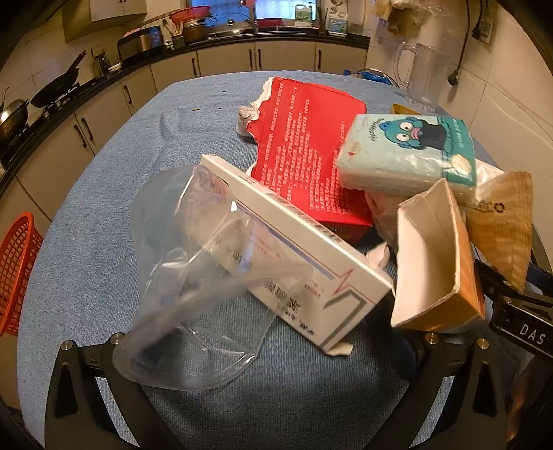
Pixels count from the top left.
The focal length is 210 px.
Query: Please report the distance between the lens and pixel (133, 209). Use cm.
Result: 14.3 cm
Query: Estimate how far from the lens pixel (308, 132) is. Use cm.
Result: 12.4 cm
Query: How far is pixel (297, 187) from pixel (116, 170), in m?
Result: 0.203 m
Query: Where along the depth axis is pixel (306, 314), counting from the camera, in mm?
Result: 91 mm
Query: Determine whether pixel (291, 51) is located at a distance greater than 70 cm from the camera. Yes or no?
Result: yes
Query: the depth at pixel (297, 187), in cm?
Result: 12.1 cm
